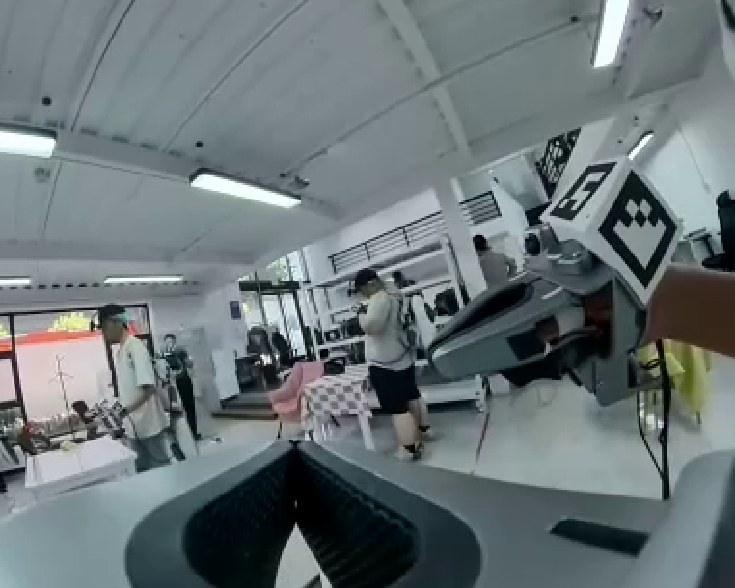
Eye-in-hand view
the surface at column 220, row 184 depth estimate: 2.03 metres
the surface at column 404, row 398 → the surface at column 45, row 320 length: 5.73 metres
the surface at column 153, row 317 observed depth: 4.31 metres
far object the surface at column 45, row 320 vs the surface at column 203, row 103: The surface at column 45, row 320
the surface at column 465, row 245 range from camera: 3.64 metres
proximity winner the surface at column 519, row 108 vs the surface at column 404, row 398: The surface at column 404, row 398
